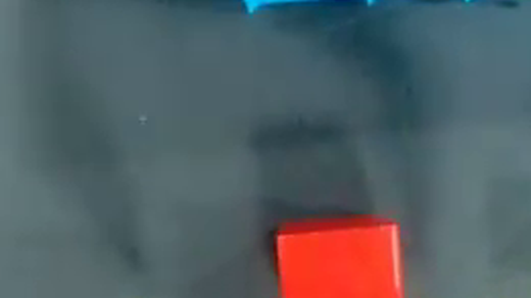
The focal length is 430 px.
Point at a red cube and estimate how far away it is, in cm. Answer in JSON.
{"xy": [338, 262], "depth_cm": 9.8}
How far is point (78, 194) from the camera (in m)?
0.125
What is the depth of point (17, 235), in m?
0.124
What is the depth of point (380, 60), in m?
0.129
